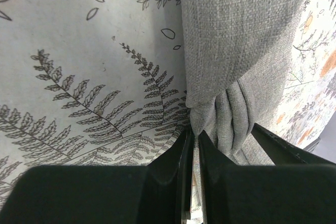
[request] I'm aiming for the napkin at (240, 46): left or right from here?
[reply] Right
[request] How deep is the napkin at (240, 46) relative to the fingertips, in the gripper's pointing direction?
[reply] 0.7 centimeters
